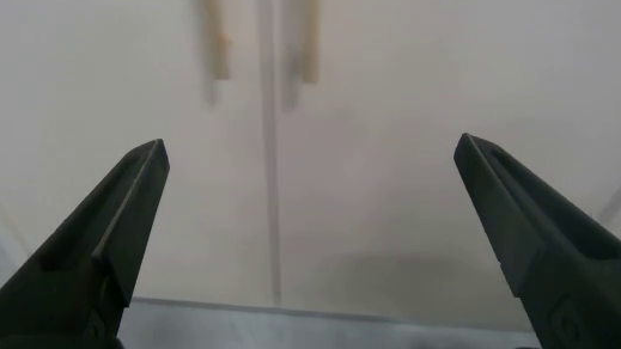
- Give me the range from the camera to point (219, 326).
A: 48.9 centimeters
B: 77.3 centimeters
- B
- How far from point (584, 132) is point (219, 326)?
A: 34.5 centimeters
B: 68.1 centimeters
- B
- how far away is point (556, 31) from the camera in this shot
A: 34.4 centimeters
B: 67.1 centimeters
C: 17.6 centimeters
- A
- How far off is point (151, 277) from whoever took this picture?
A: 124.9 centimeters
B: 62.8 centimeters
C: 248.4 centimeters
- B
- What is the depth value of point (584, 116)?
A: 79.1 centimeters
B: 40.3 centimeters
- B
